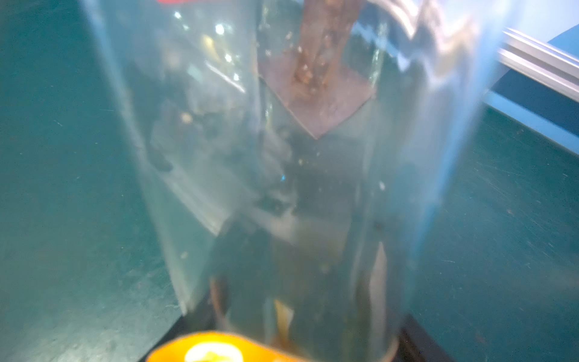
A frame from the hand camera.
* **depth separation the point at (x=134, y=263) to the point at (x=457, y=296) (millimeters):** 28
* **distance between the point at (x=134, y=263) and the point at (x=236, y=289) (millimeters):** 127
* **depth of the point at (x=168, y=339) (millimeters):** 61
